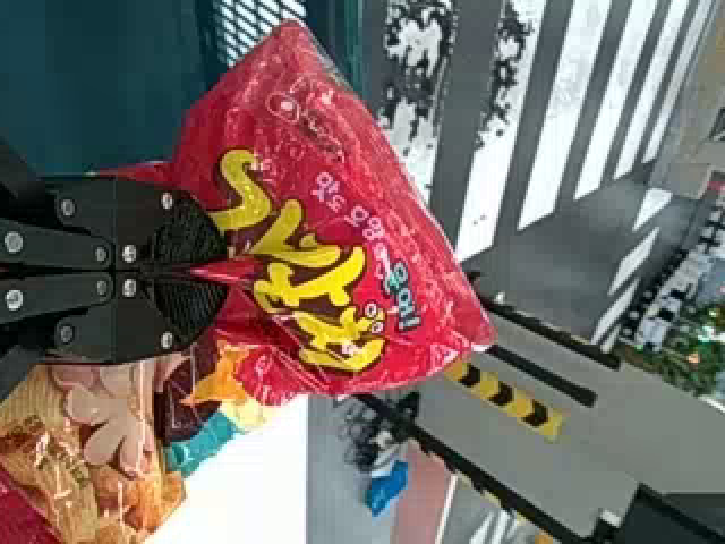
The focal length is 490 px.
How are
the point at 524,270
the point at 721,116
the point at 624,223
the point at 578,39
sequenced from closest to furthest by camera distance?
the point at 578,39 → the point at 524,270 → the point at 624,223 → the point at 721,116

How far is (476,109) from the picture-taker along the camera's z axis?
2.166 metres

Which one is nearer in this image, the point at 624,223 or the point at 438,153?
the point at 438,153

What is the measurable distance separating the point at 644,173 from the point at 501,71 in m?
3.858

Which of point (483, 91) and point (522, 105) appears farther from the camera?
point (522, 105)

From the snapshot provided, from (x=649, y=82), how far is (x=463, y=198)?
279.4cm

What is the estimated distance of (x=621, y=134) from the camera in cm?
400.3

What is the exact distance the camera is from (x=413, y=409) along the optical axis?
276.6cm

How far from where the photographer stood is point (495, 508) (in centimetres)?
603.5

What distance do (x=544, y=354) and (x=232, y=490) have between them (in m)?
2.480

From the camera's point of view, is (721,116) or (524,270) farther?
(721,116)

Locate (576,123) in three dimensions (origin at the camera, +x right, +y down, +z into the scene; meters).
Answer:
(1.390, -0.964, 3.119)

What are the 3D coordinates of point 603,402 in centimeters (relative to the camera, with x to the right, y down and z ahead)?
(123.0, 66.5, 244.9)

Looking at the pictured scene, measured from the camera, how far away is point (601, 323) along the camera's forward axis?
270.81 inches

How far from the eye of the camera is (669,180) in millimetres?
5535

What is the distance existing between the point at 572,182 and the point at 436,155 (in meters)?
1.909

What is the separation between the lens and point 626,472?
2.080 meters

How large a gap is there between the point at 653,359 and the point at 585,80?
24.652ft

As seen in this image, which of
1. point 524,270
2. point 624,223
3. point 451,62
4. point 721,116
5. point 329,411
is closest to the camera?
point 451,62

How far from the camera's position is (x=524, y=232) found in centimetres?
319.8

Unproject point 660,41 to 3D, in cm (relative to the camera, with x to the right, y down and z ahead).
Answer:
(239.1, -184.9, 380.9)

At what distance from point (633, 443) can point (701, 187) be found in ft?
14.552

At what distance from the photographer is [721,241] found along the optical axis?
1083.8 centimetres
